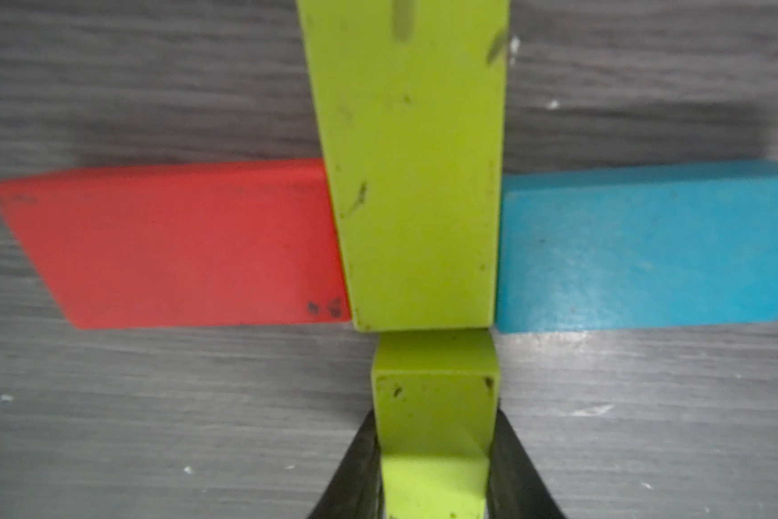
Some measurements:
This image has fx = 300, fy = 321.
The blue block at (644, 252) appears at a camera distance of 57 mm.
Along the camera's viewing axis, the red block at (177, 242) is 57 mm out.
To line the gripper up with the blue block at (644, 252), it needs to move 41 mm right.
